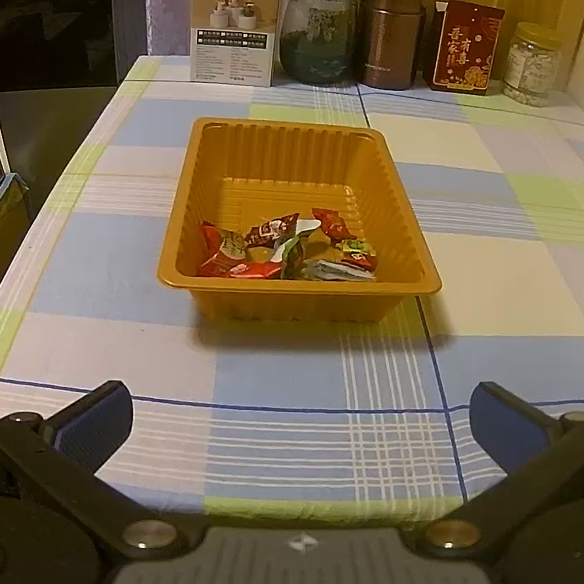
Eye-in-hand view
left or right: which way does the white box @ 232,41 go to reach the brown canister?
Right
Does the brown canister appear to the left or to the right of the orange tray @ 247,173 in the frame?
Right
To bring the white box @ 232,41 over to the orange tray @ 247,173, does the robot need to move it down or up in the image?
Down
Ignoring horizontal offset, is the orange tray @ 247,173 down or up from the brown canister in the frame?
Down
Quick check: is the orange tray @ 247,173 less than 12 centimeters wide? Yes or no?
No
